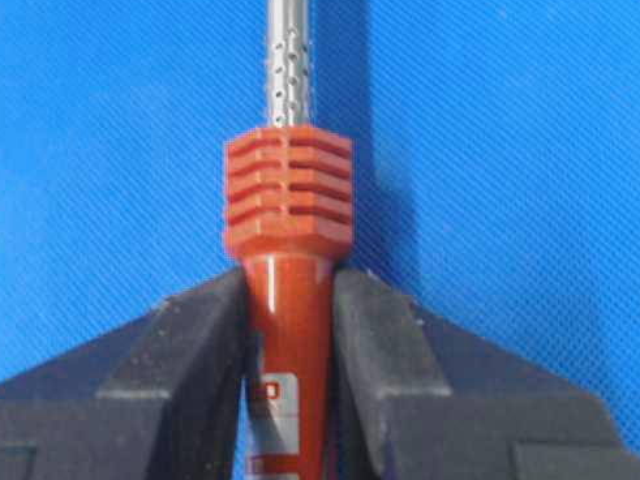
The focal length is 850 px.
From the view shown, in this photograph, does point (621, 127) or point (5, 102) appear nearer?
point (621, 127)

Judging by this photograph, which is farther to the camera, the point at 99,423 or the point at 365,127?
the point at 365,127

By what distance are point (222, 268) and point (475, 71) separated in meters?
0.06

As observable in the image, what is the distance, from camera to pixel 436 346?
101mm

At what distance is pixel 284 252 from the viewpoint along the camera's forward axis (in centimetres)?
14.8

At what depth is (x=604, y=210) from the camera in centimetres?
14.5

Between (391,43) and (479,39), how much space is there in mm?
16

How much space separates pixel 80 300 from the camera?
16.1 centimetres

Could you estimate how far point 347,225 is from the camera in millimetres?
152

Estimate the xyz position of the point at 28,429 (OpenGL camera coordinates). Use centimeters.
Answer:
(-2.7, -1.7, -7.6)

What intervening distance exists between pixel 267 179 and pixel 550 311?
0.173 feet

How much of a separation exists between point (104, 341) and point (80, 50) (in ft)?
0.30

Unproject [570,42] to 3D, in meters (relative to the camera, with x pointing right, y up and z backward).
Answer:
(0.045, 0.035, -0.154)

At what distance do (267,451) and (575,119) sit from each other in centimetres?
7.8

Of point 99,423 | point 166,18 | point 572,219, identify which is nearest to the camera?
point 99,423

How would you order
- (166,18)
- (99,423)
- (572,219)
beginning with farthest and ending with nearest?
(166,18) → (572,219) → (99,423)

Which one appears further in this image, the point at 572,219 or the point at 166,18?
the point at 166,18

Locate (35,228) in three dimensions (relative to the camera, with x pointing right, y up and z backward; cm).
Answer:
(-5.7, 0.2, -16.7)

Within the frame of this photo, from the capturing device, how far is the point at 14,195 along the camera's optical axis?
171mm

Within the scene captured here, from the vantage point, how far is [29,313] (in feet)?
0.53

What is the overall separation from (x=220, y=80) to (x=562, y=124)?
6.5 centimetres

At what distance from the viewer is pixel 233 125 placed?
16.4 centimetres

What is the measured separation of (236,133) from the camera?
6.42 inches
